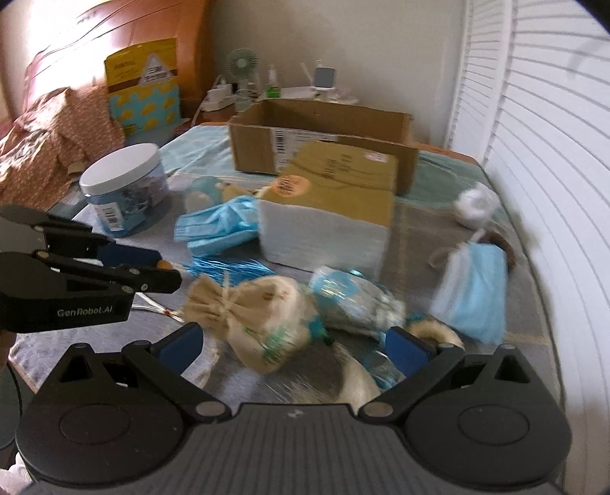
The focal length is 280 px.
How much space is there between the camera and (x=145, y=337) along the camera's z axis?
184 mm

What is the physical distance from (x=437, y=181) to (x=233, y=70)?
2.344ft

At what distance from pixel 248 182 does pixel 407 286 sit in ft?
0.74

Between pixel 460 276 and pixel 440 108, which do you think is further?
pixel 440 108

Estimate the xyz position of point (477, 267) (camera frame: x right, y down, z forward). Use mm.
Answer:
(134, 5, 180)

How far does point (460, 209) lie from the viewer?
0.842ft

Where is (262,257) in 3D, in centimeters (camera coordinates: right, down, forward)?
(-2.8, -0.3, 23.9)

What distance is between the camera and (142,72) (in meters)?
0.65

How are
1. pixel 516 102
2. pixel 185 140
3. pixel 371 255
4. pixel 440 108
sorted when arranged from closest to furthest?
pixel 371 255 < pixel 516 102 < pixel 185 140 < pixel 440 108

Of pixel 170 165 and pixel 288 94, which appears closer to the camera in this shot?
pixel 170 165

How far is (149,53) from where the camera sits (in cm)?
62.7

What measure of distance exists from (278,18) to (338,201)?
97.7cm

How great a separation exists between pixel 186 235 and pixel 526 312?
0.31 meters

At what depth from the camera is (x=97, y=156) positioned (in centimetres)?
64.0

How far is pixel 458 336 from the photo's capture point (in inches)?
6.74

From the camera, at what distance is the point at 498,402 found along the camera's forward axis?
4.9 cm

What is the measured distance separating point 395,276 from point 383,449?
0.637 ft

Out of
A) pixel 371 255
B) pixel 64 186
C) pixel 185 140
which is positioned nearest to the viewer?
pixel 371 255

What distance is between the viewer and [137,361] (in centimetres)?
7.1

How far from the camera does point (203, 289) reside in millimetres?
174

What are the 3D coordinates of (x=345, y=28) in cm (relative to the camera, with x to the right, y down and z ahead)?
(16.4, -78.3, 71.0)

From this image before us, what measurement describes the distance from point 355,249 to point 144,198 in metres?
0.22
